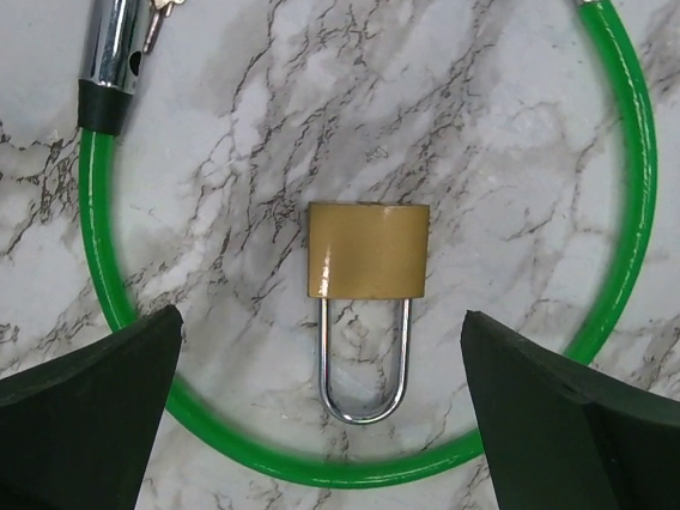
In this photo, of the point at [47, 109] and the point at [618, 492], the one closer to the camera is the point at [618, 492].
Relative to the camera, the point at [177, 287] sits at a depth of 22.9 centimeters.
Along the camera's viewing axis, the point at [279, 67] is 21.4 centimeters out.
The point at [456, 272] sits 24.0 centimeters from the camera.
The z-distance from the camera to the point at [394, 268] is 21.9 centimeters.
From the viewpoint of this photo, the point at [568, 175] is 23.5 centimeters away.
